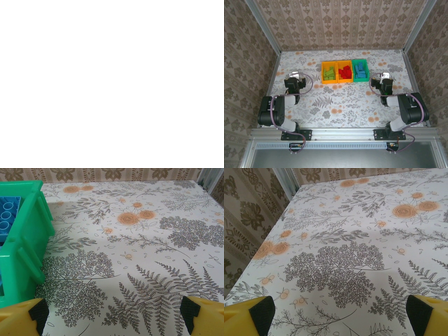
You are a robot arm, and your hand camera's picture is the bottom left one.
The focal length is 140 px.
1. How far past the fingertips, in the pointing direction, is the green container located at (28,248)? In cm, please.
5.9
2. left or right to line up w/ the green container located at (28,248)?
left
